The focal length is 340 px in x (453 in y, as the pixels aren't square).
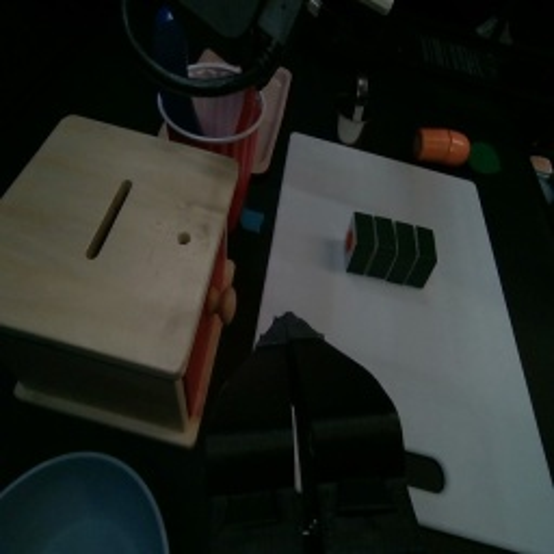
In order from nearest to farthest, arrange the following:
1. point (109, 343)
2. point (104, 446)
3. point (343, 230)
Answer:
point (109, 343) < point (104, 446) < point (343, 230)

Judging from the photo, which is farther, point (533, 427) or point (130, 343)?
point (533, 427)

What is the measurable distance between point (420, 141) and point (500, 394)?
0.968ft

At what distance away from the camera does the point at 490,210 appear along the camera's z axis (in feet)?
1.58

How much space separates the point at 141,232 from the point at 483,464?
331 mm

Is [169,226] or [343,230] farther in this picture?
[343,230]

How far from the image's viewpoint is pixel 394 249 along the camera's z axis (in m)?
0.36

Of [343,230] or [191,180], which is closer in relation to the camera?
[191,180]

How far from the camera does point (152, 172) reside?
0.27m

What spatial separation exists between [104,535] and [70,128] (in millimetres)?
240

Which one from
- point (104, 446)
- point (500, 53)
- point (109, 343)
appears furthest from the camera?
point (500, 53)

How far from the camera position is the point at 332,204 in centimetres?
43.9

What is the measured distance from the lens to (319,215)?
0.43 metres

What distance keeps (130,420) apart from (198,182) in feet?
0.52

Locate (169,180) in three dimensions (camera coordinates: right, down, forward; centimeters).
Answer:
(-8.6, -6.1, 26.6)

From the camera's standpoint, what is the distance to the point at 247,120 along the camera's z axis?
0.34 meters

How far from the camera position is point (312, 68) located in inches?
24.31

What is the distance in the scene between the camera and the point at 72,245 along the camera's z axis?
22.6cm

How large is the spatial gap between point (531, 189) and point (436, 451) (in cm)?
41.4

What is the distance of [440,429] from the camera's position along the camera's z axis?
1.027 ft

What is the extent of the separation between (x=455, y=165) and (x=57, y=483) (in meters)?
0.57

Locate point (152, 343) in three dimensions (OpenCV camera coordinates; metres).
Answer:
(-0.076, 0.027, 0.202)

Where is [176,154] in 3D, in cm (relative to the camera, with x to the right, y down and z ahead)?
(-8.5, -8.1, 28.0)
